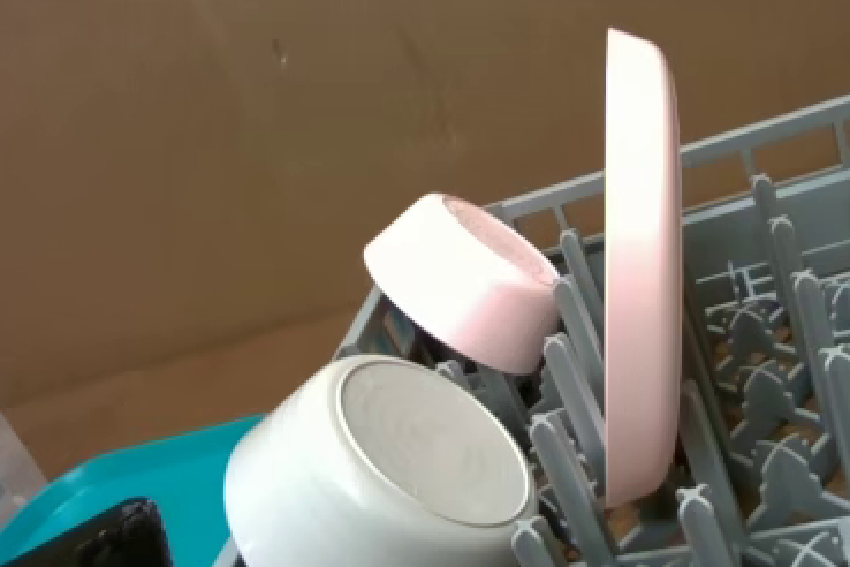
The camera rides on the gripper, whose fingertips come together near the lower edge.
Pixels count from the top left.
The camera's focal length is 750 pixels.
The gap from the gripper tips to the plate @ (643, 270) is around 5.0 inches.
